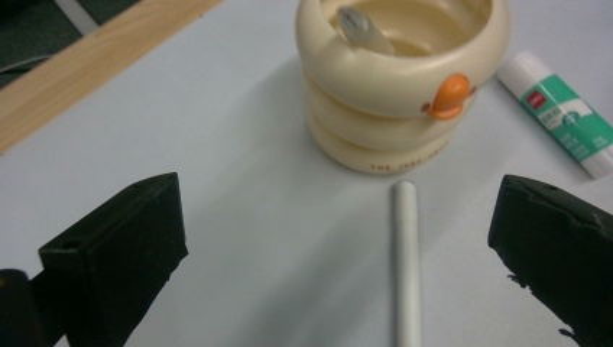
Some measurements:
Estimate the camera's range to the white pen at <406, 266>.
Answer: The camera is 18.7 cm from the white pen at <406, 266>.
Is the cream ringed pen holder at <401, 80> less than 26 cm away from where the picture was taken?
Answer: yep
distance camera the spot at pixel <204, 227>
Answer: The spot at pixel <204, 227> sits about 21.0 cm away.
